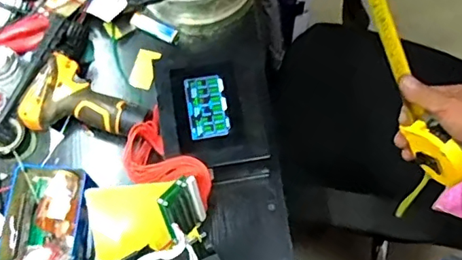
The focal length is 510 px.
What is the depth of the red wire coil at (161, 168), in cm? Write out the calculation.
Edges: (134, 125), (207, 209)
Actual size: about 15.1 cm
Size in pixels = sqrt((207 - 134)^2 + (209 - 125)^2) = 111 px
Depth = focal length * actual size / size in pixels = 510 * 15.1 / 111 = 69.4 cm
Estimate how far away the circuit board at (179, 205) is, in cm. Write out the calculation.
Edges: (173, 181), (195, 241)
Actual size: about 7.7 cm
Size in pixels = sqrt((195 - 173)^2 + (241 - 181)^2) = 64 px
Depth = focal length * actual size / size in pixels = 510 * 7.7 / 64 = 61.4 cm
